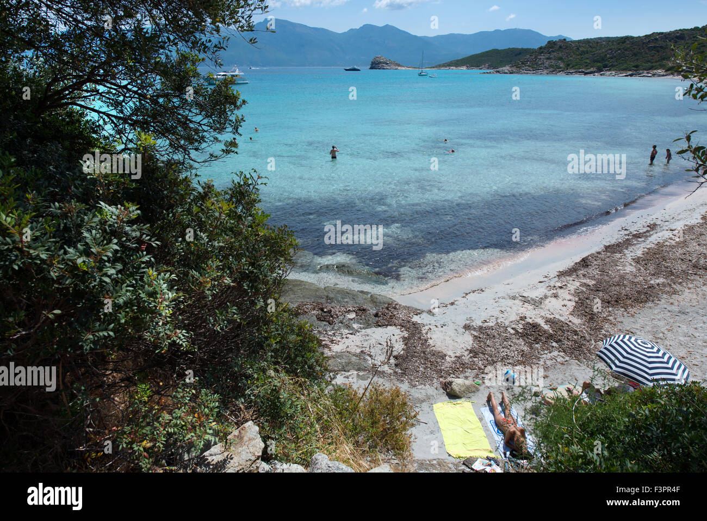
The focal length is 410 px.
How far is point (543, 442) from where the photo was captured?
6418 millimetres

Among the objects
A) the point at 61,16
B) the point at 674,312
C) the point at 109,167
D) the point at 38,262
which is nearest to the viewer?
the point at 38,262

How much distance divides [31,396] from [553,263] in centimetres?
1814

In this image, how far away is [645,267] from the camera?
16.2 m

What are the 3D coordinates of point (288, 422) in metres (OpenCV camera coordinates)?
(-0.93, 2.32, 5.84)

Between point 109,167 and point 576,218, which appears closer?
point 109,167

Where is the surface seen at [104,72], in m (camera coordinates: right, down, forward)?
(-3.77, -2.84, 6.15)

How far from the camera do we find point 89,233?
3.49m

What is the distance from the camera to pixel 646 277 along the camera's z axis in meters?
15.3

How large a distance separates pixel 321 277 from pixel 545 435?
1102 centimetres

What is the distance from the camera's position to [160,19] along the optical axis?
6.13 meters

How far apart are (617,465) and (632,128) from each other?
57827mm

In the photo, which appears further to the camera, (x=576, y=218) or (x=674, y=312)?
(x=576, y=218)

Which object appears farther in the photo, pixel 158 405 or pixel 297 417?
pixel 297 417

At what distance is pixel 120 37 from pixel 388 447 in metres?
7.48

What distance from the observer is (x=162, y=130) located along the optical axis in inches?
256

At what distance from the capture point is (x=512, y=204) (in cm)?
2509

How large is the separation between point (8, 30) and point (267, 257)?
4453 mm

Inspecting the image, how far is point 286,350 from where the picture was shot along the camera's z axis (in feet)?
22.1

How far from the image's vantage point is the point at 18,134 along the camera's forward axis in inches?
206

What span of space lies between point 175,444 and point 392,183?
26.4 m

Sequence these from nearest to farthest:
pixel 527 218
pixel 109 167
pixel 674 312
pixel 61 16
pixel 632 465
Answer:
pixel 632 465
pixel 109 167
pixel 61 16
pixel 674 312
pixel 527 218

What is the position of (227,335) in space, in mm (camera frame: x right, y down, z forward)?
(-1760, 1044, 5656)
